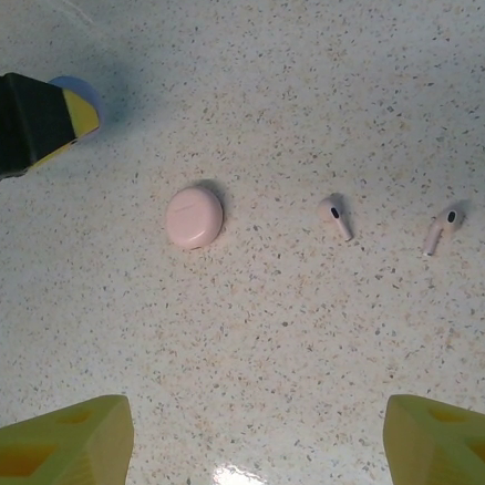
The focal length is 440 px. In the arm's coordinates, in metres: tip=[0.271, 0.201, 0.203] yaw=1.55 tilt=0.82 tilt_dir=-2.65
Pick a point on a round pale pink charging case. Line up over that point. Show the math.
Round pale pink charging case: pixel (194, 215)
Spot straight below the gripper: (405, 377)
Gap right in the picture: about -0.138 m
Gap up in the picture: about 0.117 m
Picture right, in the arm's axes = (cos(yaw), sin(yaw)) = (cos(1.55), sin(1.55)) = (0.021, 1.000)
Picture up, in the arm's axes = (-sin(yaw), cos(yaw)) = (-1.000, 0.021)
Move = gap right * picture right + gap up * picture up = -0.138 * (0.021, 1.000) + 0.117 * (-1.000, 0.021) = (-0.120, -0.136) m
Target = tip + move = (0.271, 0.201) + (-0.120, -0.136) = (0.151, 0.065) m
Length of the move = sqrt((-0.120)^2 + (-0.136)^2) = 0.181 m
Lined up before moving (within 0.02 m)? 0.181 >= 0.02, so no
